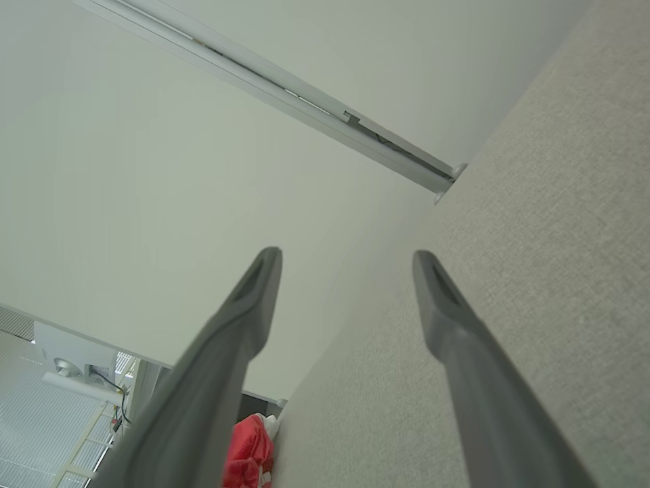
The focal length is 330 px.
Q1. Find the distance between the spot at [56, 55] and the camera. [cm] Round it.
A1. Close to 63 cm.

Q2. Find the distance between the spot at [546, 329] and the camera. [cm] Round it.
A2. Close to 18 cm.

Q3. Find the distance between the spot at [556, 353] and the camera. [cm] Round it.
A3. Close to 17 cm.

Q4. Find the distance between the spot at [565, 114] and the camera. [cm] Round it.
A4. Close to 25 cm.

